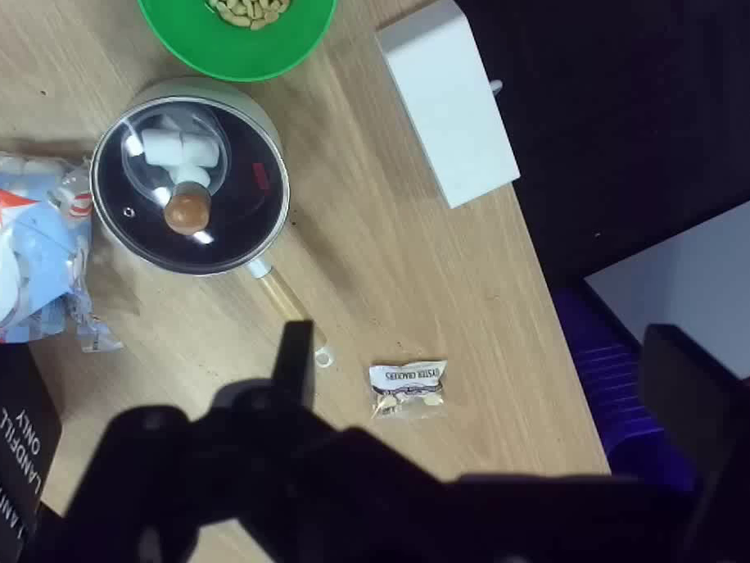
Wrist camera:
> Give your best guess for how wide the lid at (237, 222) is. Use a full sentence.
For the lid at (237, 222), the width is 162 millimetres.
> Camera-to-cracker packet at (408, 390) range? Use a full sentence.
From the lens, the cracker packet at (408, 390) is about 786 millimetres away.
> What's the depth to the marshmallow bag at (2, 251)? Use a full sentence.
The camera is separated from the marshmallow bag at (2, 251) by 535 millimetres.
